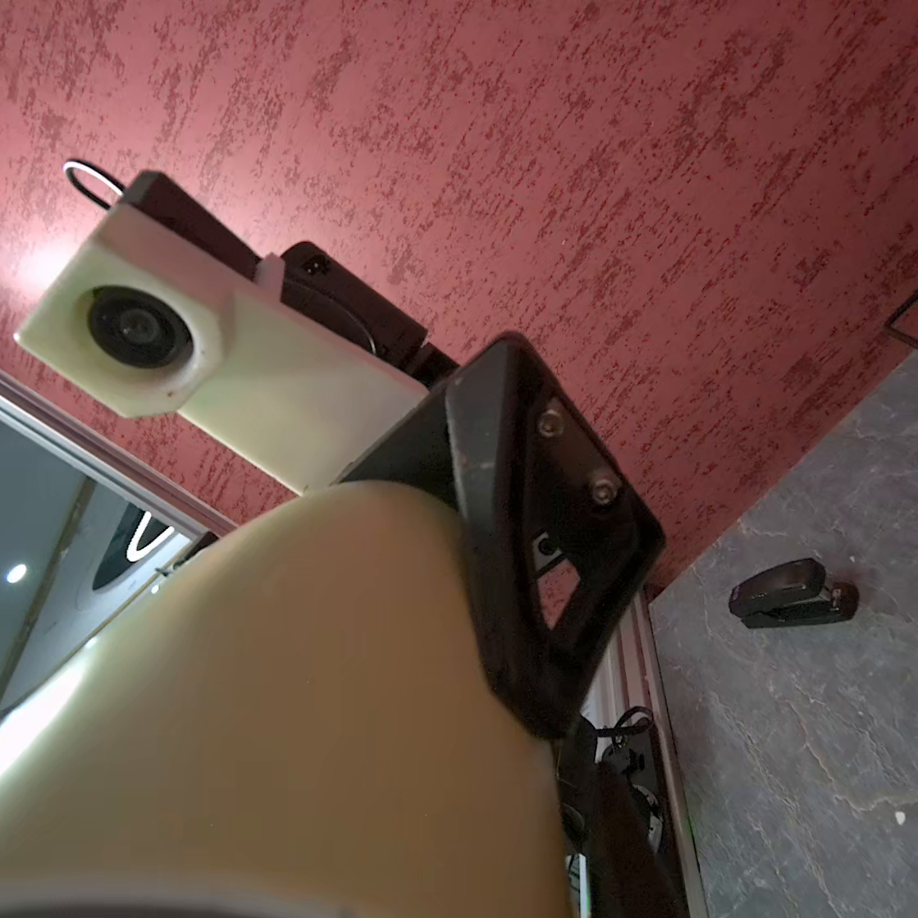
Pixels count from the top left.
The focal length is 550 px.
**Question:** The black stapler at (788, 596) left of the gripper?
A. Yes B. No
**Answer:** B. No

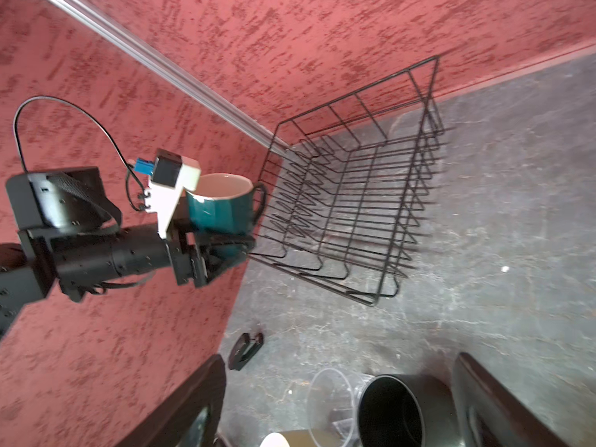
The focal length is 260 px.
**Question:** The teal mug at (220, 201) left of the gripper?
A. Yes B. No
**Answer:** A. Yes

